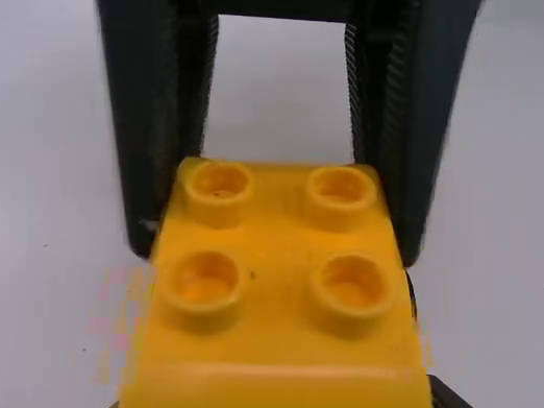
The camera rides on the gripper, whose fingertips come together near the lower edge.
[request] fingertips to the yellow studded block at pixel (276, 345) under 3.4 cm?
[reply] No
